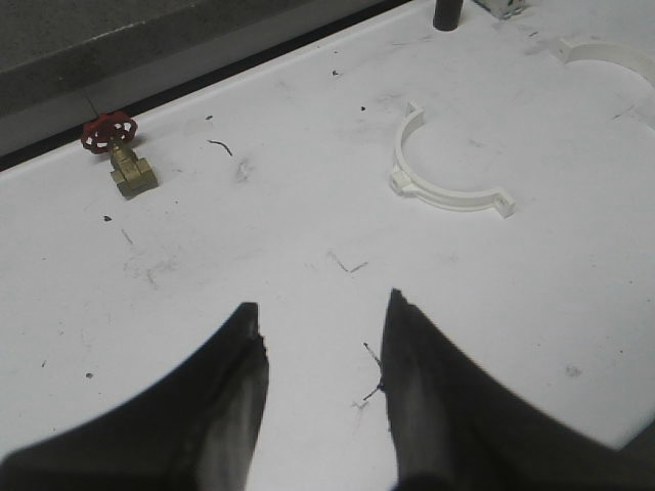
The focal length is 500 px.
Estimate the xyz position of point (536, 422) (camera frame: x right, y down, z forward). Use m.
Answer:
(0.030, 0.029, 0.073)

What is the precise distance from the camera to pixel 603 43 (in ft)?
1.776

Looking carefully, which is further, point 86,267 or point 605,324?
point 86,267

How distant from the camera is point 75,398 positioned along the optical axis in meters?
0.360

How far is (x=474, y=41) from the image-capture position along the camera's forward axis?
0.580 meters

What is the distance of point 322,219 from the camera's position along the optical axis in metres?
0.443

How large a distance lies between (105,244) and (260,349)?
14.44 inches

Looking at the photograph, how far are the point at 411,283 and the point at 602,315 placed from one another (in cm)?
14.3

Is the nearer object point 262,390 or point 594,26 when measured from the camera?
point 262,390

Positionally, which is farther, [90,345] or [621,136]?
[621,136]

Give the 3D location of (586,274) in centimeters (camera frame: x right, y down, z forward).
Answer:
(20.6, 4.1, 40.3)

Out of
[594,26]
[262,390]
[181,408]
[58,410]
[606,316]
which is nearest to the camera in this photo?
[181,408]

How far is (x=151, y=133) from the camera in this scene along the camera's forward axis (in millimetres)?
510

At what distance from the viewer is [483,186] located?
0.458m

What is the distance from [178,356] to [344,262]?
5.81 inches

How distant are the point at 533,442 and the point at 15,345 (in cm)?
41.8

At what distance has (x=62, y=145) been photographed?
503mm

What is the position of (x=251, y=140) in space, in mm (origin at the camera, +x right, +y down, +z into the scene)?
(-77, -82, 501)

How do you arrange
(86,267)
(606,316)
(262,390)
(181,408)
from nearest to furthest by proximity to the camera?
(181,408), (262,390), (606,316), (86,267)

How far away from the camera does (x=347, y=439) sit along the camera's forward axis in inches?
13.37

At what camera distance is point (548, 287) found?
398 millimetres

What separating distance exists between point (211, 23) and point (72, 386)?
347mm
